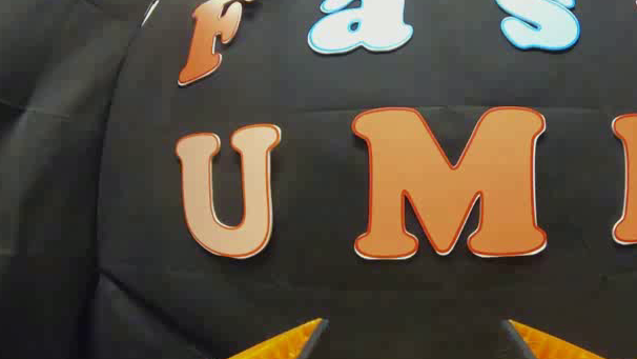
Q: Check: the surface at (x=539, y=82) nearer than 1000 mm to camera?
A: yes
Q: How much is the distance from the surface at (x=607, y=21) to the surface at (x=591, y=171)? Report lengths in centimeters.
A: Around 45.1 cm.
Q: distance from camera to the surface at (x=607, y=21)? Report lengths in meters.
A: Its depth is about 0.504 m.
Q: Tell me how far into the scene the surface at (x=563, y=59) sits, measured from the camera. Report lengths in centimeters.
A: Around 55.7 cm.
